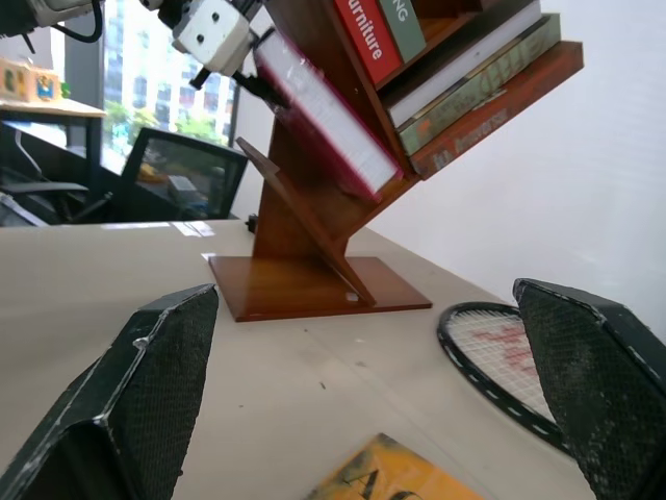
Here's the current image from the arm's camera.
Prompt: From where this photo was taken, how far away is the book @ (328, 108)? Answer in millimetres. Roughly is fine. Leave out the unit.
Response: 391

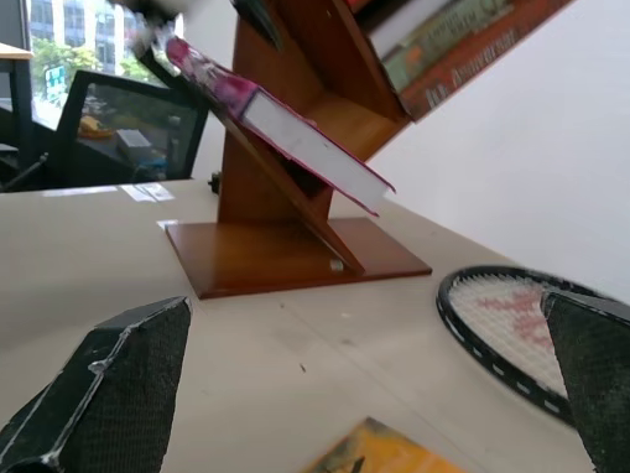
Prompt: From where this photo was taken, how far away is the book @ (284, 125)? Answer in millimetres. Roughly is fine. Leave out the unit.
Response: 367

